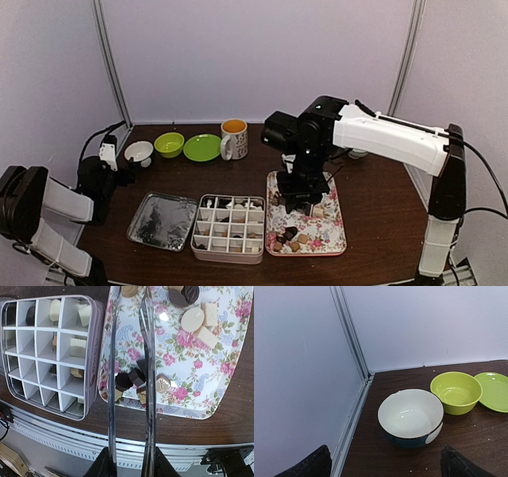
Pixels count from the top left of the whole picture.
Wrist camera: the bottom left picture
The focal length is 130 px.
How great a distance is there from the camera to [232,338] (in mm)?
168

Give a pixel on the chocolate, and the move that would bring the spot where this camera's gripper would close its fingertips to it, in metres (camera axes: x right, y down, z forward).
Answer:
(192, 318), offset (0.083, -0.137, 0.059)

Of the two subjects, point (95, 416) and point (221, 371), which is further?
point (95, 416)

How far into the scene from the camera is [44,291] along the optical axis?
17.0cm

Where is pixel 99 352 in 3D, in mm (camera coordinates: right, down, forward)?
(-45, -42, 200)

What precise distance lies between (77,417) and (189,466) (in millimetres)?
345

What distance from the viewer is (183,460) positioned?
11.91 inches

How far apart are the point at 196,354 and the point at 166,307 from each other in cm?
8.4

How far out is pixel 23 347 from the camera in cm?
17.4

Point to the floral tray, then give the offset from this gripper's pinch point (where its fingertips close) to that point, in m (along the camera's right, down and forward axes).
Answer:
(222, 345), offset (0.148, -0.110, 0.083)

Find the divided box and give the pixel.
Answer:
(94, 345)

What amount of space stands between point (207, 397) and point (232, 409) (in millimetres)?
88

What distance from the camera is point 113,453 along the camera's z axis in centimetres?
7.7

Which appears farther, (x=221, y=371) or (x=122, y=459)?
(x=122, y=459)

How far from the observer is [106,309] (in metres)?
0.165

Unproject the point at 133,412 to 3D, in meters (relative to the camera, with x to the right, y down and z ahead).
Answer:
(0.008, 0.061, 0.251)

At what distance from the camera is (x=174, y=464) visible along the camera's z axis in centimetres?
31.3

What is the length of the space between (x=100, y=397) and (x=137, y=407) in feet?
0.239

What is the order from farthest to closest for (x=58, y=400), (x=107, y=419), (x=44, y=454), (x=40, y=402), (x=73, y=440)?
(x=44, y=454), (x=73, y=440), (x=107, y=419), (x=58, y=400), (x=40, y=402)

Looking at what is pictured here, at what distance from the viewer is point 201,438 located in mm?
267
